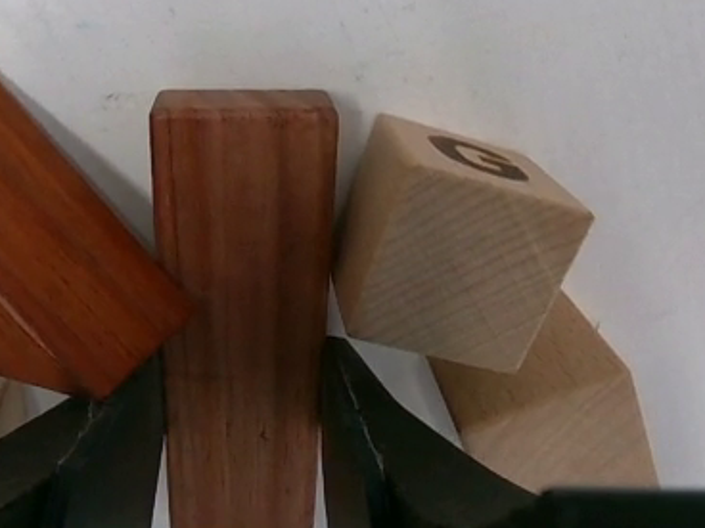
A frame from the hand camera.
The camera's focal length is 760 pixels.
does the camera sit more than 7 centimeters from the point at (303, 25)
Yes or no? Yes
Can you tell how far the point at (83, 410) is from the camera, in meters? 0.10 meters
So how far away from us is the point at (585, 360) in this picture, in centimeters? 13 centimeters
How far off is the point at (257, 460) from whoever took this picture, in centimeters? 14 centimeters
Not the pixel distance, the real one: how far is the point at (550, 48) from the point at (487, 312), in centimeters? 5 centimeters
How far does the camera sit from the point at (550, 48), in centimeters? 13 centimeters
